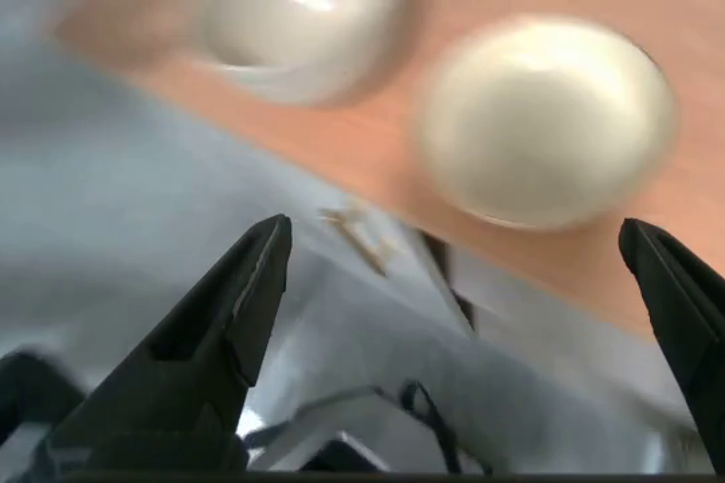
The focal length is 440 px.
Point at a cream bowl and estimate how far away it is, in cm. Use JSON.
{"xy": [548, 120], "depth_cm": 27.5}
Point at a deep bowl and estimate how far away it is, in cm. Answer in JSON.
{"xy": [297, 39], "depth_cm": 33.5}
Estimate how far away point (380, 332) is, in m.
1.06
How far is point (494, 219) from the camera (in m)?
0.24
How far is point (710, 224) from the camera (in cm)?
22.7
